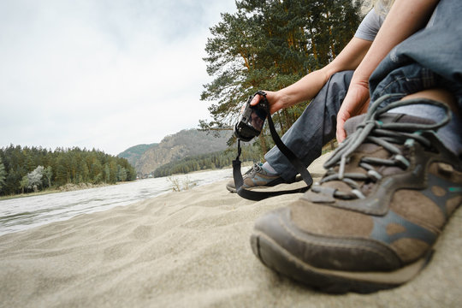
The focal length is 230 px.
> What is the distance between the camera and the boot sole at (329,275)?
It's roughly 22.5 cm from the lens.
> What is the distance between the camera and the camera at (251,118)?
It's roughly 56.2 cm from the lens.
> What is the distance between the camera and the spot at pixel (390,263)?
It's roughly 22.5 cm from the lens.
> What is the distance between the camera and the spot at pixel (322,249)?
It's roughly 22.5 cm from the lens.
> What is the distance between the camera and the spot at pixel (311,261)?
It's roughly 22.6 cm from the lens.
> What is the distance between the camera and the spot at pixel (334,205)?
It's roughly 25.0 cm from the lens.
